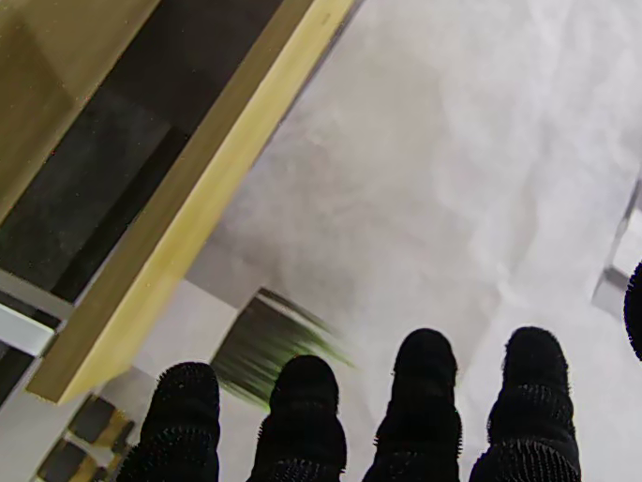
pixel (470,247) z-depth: 0.532 meters
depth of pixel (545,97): 0.552 meters
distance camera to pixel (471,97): 0.546 meters
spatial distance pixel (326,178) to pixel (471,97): 0.188 meters
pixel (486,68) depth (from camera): 0.551 meters
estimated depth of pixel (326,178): 0.531 meters
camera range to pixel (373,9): 0.552 meters
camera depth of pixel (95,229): 0.501 meters
